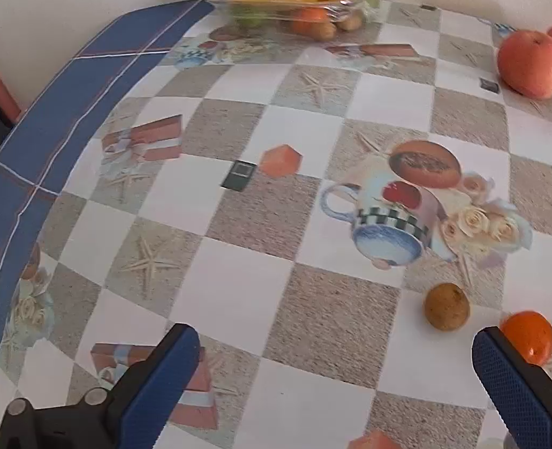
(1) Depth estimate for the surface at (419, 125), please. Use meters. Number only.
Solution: 0.231
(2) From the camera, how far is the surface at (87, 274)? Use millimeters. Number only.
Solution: 230
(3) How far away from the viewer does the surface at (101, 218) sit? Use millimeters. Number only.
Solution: 253
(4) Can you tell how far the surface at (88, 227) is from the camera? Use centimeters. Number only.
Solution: 25.2
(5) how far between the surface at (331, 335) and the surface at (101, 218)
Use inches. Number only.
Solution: 8.1
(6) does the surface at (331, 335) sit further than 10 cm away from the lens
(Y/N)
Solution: Y.
